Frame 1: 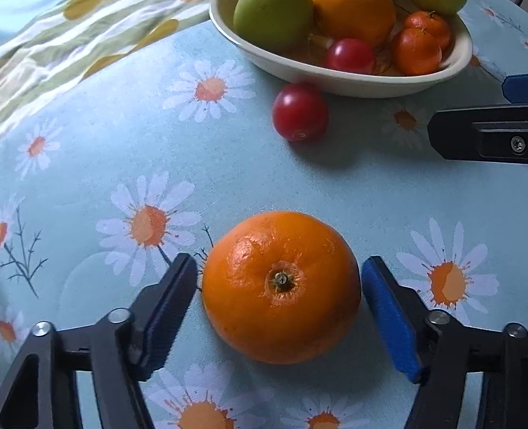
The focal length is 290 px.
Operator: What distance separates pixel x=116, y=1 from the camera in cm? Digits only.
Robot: 57.2
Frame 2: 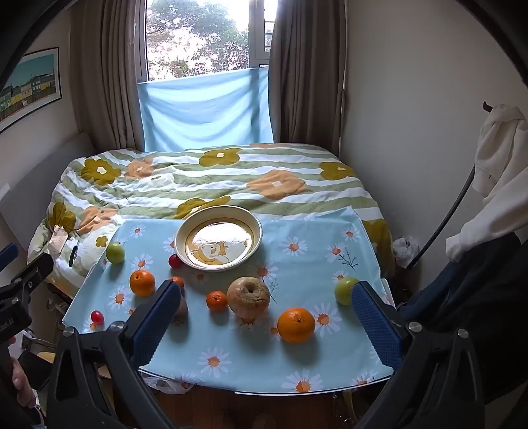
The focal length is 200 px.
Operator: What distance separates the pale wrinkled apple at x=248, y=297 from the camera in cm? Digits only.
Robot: 30.0
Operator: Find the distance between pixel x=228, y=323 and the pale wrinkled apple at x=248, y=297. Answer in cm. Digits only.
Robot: 7.6
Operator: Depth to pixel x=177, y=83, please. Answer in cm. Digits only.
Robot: 121.7
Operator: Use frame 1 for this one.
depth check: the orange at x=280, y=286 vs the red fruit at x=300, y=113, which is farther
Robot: red fruit
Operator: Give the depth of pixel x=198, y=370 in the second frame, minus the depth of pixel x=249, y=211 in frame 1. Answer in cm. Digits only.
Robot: 11.0
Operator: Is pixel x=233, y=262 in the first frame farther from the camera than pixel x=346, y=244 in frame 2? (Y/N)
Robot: N
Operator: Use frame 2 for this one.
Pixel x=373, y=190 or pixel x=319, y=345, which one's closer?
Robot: pixel x=319, y=345
